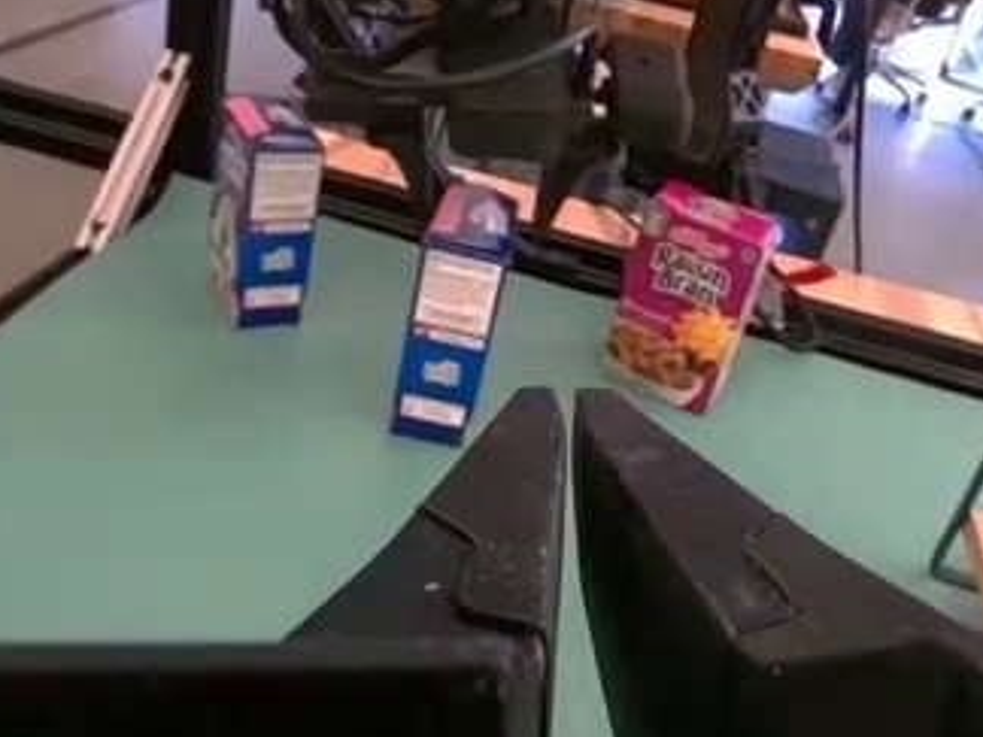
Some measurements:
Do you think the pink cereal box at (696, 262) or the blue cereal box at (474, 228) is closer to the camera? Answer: the blue cereal box
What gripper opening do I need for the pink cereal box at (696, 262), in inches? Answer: 3.0 inches
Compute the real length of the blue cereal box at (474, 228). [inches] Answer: 5.4 inches
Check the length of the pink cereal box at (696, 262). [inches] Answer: 4.9 inches
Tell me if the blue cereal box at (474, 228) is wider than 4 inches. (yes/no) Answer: no
